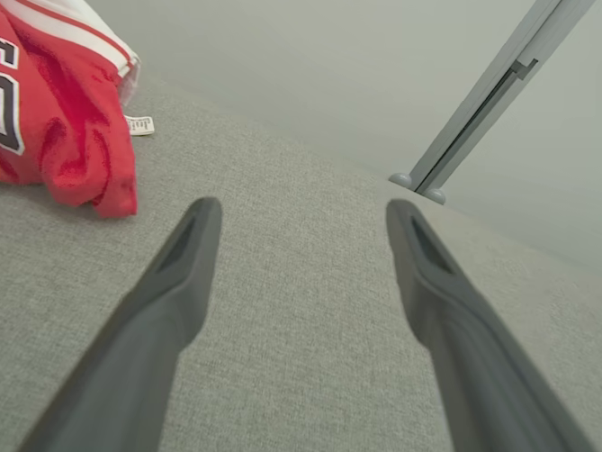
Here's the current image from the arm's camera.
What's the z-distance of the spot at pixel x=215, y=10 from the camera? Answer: 0.640 m
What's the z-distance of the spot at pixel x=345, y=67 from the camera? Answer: 0.667 m
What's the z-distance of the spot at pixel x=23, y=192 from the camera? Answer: 0.244 m
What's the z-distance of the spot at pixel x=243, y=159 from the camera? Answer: 0.360 m
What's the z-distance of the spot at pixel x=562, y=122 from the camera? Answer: 0.677 m
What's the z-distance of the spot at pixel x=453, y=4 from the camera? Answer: 0.590 m
